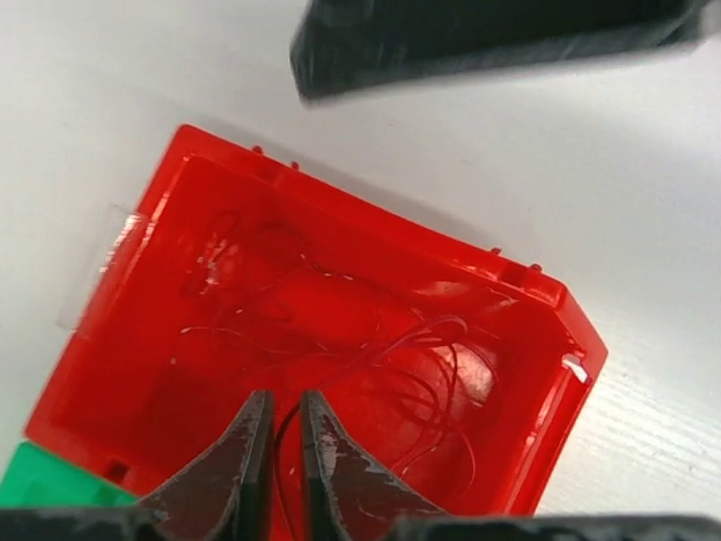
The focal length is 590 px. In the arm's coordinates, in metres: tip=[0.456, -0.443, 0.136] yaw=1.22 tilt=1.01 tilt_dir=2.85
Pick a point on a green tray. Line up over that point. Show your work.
Green tray: pixel (42, 480)
Going straight down, the gripper lands at: (312, 398)
Error right in the image ~ -0.084 m
Error up in the image ~ -0.026 m
Image right, in the arm's axes = (cos(yaw), sin(yaw)) = (cos(1.22), sin(1.22)) = (0.344, 0.939)
Image up, in the arm's axes = (-sin(yaw), cos(yaw)) = (-0.939, 0.344)
Move = error right * image right + error up * image up = -0.084 * (0.344, 0.939) + (-0.026) * (-0.939, 0.344) = (-0.004, -0.088) m
Goal = tip + move = (0.456, -0.443) + (-0.004, -0.088) = (0.452, -0.531) m
Length of the move = sqrt((-0.004)**2 + (-0.088)**2) = 0.088 m
Lined up before the move (within 0.02 m)? 0.088 >= 0.02, so no
